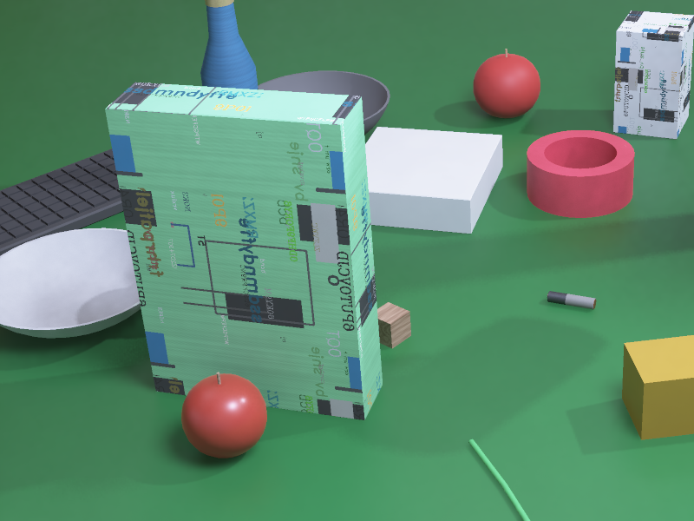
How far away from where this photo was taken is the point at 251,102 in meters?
1.006

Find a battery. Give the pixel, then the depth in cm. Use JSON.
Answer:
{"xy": [572, 300], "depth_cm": 121.7}

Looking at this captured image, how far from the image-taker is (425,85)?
169.7cm

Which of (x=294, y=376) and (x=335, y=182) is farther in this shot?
(x=294, y=376)

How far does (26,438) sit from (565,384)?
458 millimetres

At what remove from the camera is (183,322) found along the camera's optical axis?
1.104 metres

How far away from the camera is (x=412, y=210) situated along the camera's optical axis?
1361 mm

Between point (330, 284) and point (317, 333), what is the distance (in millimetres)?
51

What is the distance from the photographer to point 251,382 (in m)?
1.066

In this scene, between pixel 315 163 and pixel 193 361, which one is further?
pixel 193 361

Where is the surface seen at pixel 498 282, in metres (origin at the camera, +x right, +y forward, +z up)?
(0.146, 1.269, -0.021)

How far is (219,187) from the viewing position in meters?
1.022

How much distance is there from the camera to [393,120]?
1612 millimetres

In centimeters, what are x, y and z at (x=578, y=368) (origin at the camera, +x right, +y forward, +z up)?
(20.0, 113.8, -9.3)

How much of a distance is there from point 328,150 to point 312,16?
3.346 ft

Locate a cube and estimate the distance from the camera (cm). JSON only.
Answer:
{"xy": [393, 325], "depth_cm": 117.5}

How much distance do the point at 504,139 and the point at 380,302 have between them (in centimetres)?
37.4

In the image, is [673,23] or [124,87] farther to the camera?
[124,87]

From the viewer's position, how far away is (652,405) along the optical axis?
40.61 inches
